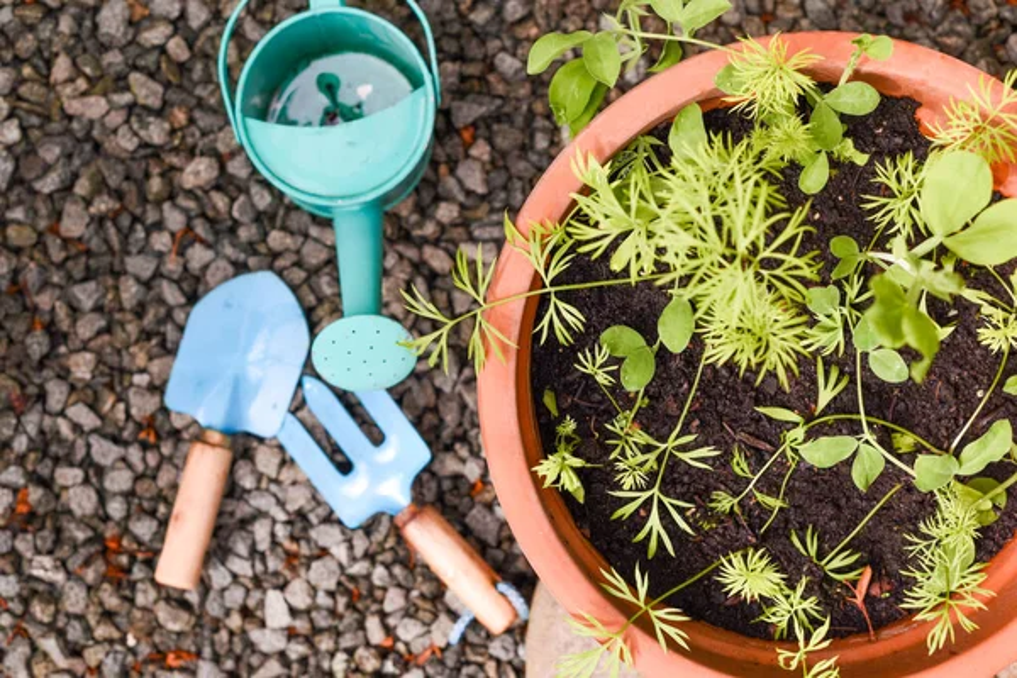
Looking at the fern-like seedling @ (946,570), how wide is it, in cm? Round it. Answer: 4 cm
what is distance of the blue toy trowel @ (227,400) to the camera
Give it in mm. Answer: 890 mm
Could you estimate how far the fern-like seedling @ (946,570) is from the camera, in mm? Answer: 712 mm
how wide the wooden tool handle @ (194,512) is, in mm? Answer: 25 mm
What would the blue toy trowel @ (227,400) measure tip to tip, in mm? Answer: 199 mm
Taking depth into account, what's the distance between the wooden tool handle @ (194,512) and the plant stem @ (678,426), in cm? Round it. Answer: 31 cm
